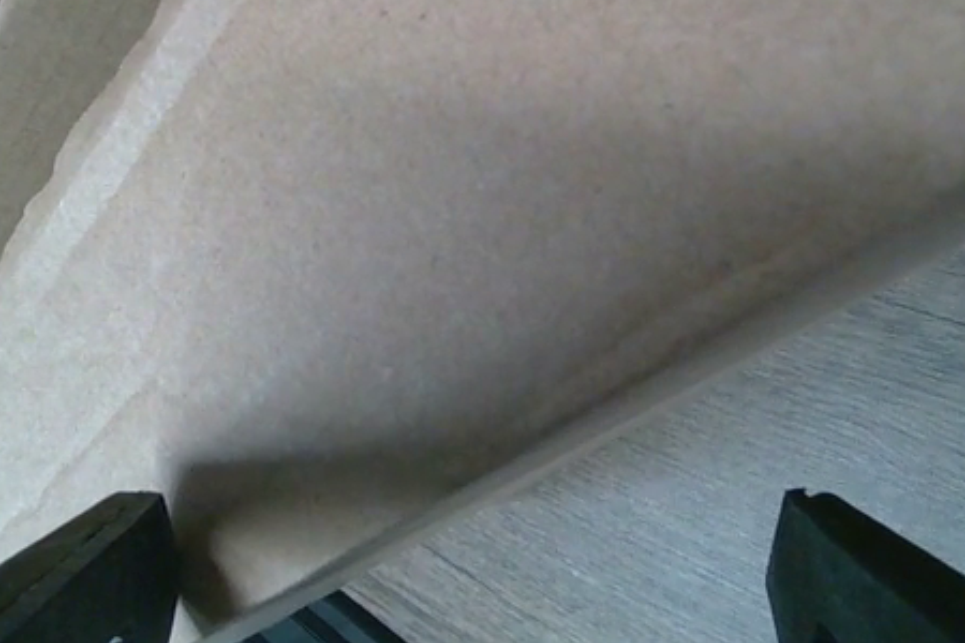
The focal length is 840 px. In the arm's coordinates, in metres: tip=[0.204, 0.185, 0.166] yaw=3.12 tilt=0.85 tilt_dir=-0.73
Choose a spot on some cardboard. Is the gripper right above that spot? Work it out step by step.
Cardboard: pixel (577, 56)
Where the gripper would land: (475, 541)
Gap right in the image ~ 0.026 m
Gap up in the image ~ 0.047 m
Image right, in the arm's axes = (cos(yaw), sin(yaw)) = (cos(3.12), sin(3.12)) = (-1.000, 0.022)
Image up, in the arm's axes = (-sin(yaw), cos(yaw)) = (-0.022, -1.000)
Move = gap right * image right + gap up * image up = 0.026 * (-1.000, 0.022) + 0.047 * (-0.022, -1.000) = (-0.027, -0.046) m
New position = tip + move = (0.204, 0.185) + (-0.027, -0.046) = (0.177, 0.139) m
Distance to move = sqrt((-0.027)**2 + (-0.046)**2) = 0.053 m
Lined up (within 0.02 m)? 0.053 >= 0.02, so no
